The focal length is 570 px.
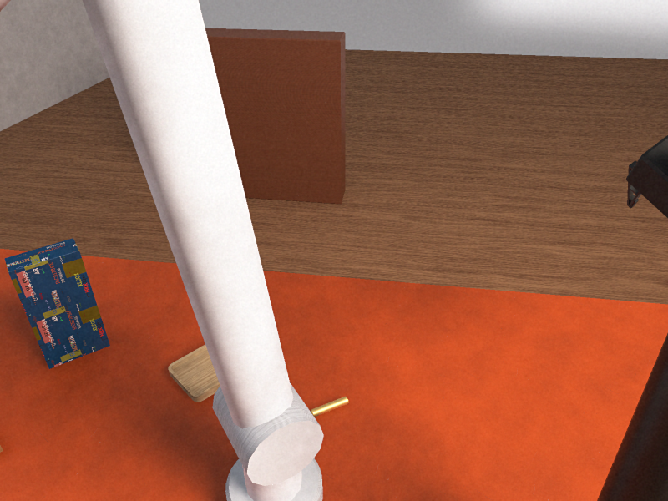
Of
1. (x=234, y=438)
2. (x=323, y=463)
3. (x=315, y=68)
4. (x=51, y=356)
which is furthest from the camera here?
(x=315, y=68)

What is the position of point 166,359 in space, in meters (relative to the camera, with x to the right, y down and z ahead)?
(-0.245, 0.160, 0.836)

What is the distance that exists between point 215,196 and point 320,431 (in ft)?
0.923

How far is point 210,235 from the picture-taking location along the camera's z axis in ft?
1.294

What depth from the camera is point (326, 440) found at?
2.353 ft

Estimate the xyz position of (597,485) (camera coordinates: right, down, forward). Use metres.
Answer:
(0.306, 0.273, 0.662)

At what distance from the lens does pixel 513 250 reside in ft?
7.691

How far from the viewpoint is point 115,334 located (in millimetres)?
881

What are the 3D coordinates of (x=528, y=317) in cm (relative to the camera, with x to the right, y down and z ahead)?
(30.8, 10.6, 90.2)

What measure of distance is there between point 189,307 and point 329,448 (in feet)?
1.168

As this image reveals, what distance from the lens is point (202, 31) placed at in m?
0.337

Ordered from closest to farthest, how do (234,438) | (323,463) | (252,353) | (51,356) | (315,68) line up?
1. (252,353)
2. (234,438)
3. (323,463)
4. (51,356)
5. (315,68)

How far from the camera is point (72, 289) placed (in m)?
0.781

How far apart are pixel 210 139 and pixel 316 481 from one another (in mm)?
429

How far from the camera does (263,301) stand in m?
0.459

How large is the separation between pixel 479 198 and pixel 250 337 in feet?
7.814

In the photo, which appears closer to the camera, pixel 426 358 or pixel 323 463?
pixel 323 463

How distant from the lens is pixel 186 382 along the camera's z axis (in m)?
0.794

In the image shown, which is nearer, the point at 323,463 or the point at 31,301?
the point at 323,463

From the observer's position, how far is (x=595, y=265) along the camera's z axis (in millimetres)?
2253

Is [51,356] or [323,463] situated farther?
[51,356]

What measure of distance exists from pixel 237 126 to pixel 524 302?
1858mm

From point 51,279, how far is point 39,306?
44 mm
